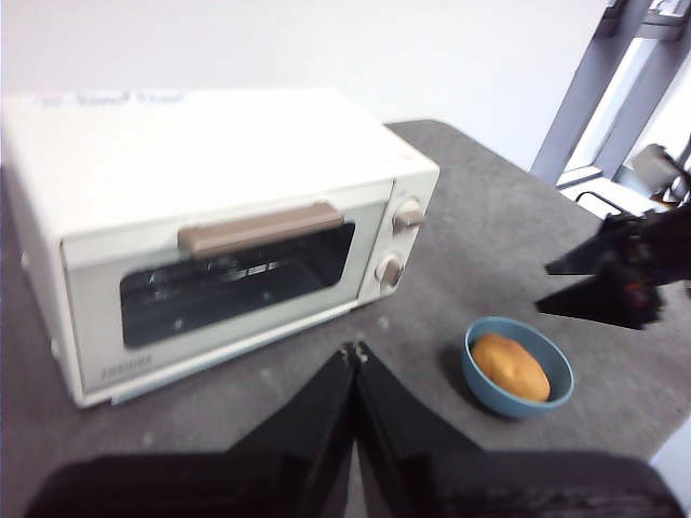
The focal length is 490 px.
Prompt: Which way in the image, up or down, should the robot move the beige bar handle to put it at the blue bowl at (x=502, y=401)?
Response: down

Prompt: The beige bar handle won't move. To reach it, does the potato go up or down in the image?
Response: up

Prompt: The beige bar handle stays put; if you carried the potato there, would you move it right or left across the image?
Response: left

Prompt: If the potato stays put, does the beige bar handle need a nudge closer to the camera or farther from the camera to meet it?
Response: farther

